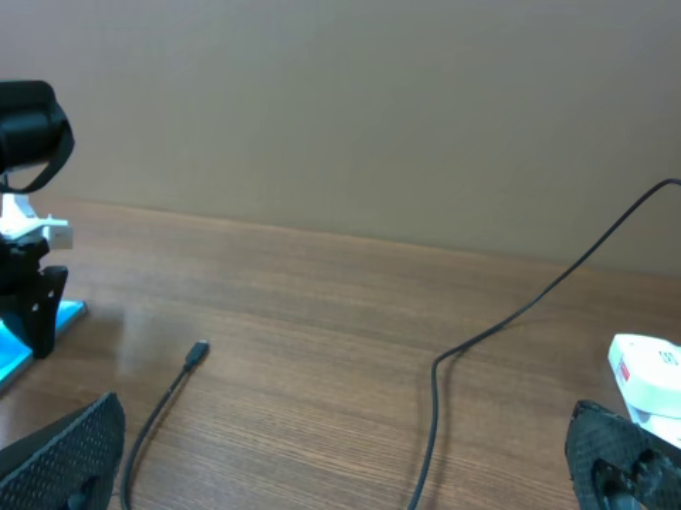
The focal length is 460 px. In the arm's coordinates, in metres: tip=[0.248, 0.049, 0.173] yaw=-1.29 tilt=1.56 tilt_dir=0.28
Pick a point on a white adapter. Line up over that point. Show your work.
White adapter: at (673, 387)
Going straight down, the gripper lands: below the image
Offset right in the image ≈ 0.222 m
Offset up in the image ≈ 0.167 m
Image right, in the arm's axes = (cos(yaw), sin(yaw)) = (cos(-1.29), sin(-1.29)) = (0.277, -0.961)
Image up, in the arm's axes = (-sin(yaw), cos(yaw)) = (0.961, 0.277)
Move = offset right × image right + offset up × image up = 0.222 × (0.277, -0.961) + 0.167 × (0.961, 0.277) = (0.222, -0.167) m
New position = tip + move = (0.248, 0.049) + (0.222, -0.167) = (0.470, -0.118) m
Distance to move = √(0.222² + (-0.167)²) = 0.278 m
Lined up before moving (within 0.02 m)? 0.278 ≥ 0.02, so no
